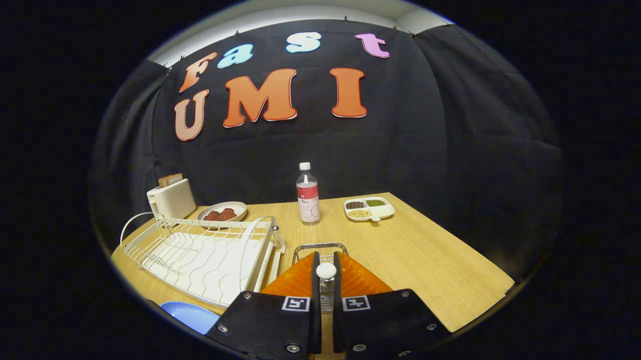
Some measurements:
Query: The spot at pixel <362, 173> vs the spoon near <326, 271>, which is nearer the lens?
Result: the spoon near <326, 271>
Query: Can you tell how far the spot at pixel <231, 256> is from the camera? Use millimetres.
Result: Estimated at 294 mm.
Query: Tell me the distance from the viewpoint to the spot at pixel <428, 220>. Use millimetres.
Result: Maybe 417 mm.
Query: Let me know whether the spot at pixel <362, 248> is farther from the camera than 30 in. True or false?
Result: false
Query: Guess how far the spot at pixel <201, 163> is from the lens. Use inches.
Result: 25.9 in, roughly.
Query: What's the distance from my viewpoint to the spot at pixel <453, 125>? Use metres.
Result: 0.477 m or so.
